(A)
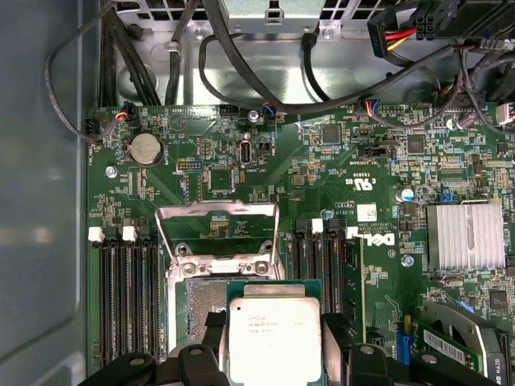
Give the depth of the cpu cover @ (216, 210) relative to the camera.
I'd estimate 214mm.
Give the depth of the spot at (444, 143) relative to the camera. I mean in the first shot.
Approximately 223mm.
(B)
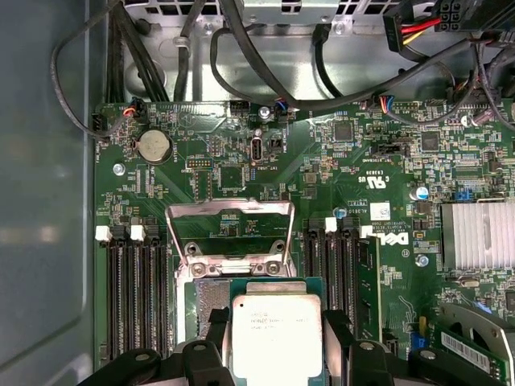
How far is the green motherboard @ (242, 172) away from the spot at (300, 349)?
I get 110mm.
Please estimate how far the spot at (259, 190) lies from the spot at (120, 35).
It's about 148mm.
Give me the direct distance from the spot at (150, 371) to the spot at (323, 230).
~130mm
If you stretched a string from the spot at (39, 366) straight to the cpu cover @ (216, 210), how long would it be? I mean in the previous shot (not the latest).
I'd say 126mm.
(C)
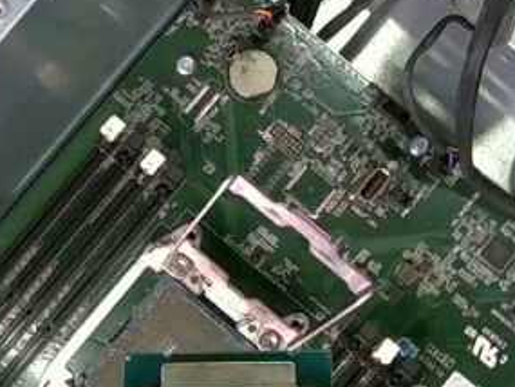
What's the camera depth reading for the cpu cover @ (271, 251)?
I'd estimate 294mm.
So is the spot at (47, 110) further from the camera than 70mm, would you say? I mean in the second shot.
yes
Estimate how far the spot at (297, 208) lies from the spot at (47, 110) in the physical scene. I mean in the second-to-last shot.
They're about 150mm apart.
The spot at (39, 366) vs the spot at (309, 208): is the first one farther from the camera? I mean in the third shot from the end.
no
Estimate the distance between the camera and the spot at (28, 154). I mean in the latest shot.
Estimated at 264mm.
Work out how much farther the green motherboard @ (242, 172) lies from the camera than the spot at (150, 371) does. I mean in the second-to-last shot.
111mm behind.
